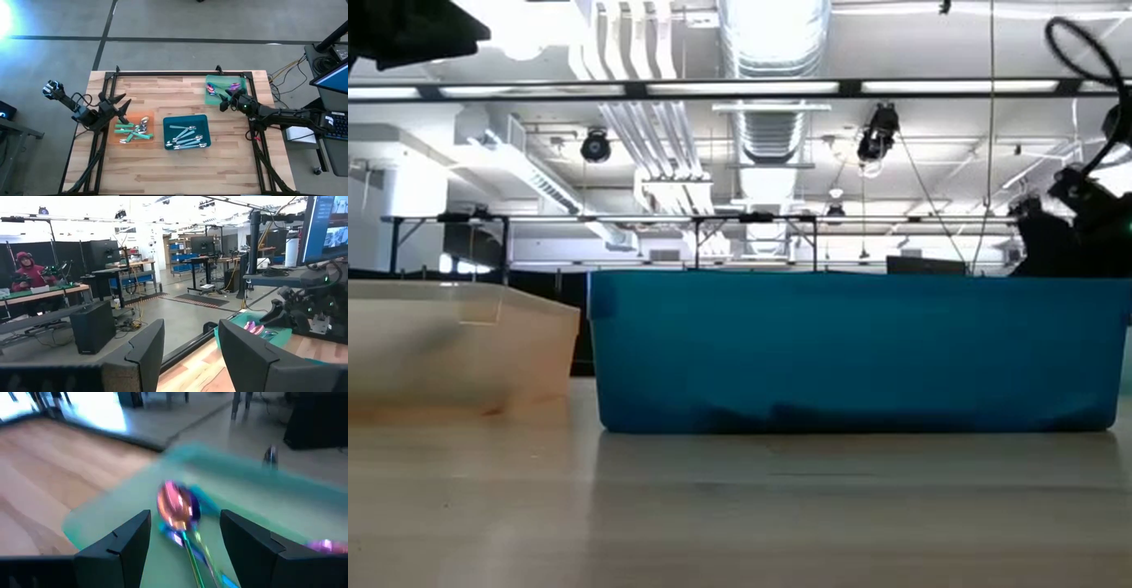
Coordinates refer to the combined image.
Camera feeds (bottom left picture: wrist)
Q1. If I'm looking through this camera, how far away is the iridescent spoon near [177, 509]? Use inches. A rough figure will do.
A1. approximately 8 inches

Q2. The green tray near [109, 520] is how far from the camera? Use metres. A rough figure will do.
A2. approximately 0.23 metres

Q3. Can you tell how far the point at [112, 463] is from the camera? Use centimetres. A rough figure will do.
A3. approximately 33 centimetres

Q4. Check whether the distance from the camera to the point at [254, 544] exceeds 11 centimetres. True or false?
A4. false

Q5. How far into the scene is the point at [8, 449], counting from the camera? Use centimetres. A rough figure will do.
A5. approximately 40 centimetres

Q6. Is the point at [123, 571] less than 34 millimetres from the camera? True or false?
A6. false

